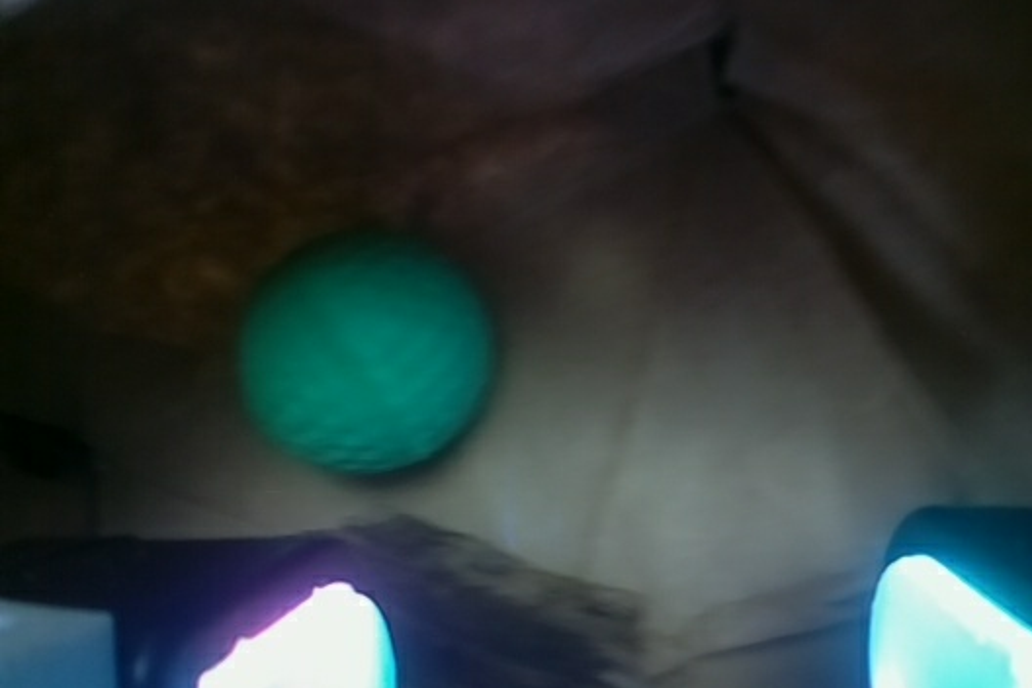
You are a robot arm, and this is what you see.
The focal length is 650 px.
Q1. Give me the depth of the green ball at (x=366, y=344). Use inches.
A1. About 3.6 in.

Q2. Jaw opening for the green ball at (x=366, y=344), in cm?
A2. About 3.9 cm.

